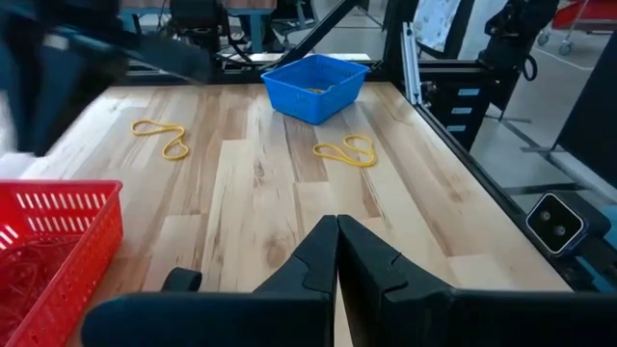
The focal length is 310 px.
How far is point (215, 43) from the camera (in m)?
0.560
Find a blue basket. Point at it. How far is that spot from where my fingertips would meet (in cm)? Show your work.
Where the fingertips would meet: pixel (339, 230), depth ≈ 11.0 cm
Blue basket: pixel (322, 72), depth ≈ 57.2 cm
Ahead = object depth - fingertip depth = 57.2 - 11.0 = 46.2 cm
Right of the fingertips ≈ 1.2 cm
Down from the fingertips ≈ -20.8 cm
Distance = √(ahead² + right² + down²) = √(46.2² + 1.2² + (-20.8)²) = 50.7 cm
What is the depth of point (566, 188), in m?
1.731
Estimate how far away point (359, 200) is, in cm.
34.4
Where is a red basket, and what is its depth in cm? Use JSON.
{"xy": [61, 218], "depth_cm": 27.7}
